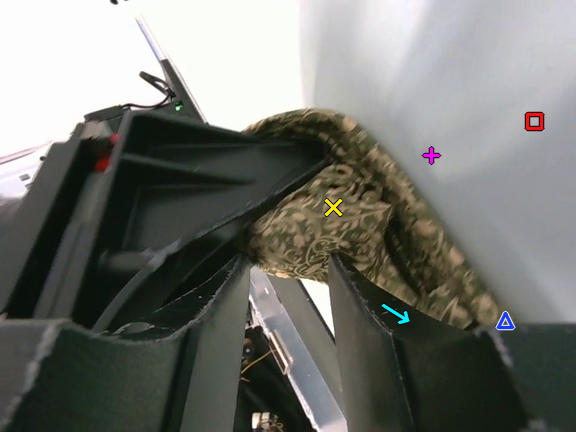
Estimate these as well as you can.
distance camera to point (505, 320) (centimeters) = 10
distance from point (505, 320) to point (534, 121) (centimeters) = 6
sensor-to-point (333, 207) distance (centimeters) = 13
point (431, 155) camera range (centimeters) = 11
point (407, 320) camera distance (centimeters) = 8
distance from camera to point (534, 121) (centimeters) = 8
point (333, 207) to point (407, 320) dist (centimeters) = 6
